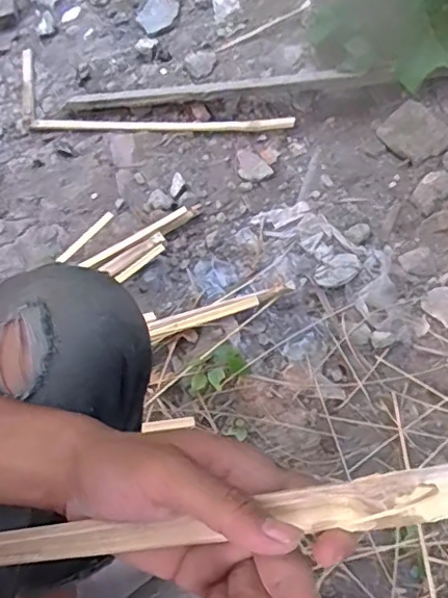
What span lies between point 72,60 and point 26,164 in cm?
26.4

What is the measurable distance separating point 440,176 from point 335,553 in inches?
33.00

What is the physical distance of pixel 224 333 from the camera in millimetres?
879

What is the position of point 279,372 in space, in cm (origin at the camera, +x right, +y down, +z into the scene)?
(7.9, 10.7, 84.4)

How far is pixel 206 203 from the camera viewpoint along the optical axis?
1025 mm

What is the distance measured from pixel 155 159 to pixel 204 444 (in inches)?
34.31

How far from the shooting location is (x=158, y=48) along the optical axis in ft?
3.880

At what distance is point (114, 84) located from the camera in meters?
1.151

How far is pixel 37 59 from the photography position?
1209 mm

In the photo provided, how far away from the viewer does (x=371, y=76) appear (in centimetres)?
105.3

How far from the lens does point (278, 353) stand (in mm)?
855

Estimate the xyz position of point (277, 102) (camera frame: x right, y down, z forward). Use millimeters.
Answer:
(95, -356, 1085)

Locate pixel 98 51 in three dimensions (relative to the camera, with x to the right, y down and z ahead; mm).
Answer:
(-255, -499, 1196)

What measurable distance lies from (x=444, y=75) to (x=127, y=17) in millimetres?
658

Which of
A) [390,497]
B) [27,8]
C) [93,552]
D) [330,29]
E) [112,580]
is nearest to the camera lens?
[390,497]

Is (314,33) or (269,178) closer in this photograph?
(269,178)

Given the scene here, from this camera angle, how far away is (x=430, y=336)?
2.832 feet

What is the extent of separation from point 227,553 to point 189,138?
36.18 inches

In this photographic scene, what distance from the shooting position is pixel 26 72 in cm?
117.9

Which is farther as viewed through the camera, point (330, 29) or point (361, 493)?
point (330, 29)

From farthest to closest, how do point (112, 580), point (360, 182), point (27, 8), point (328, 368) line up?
point (27, 8)
point (360, 182)
point (328, 368)
point (112, 580)

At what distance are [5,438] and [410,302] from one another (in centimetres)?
70.1
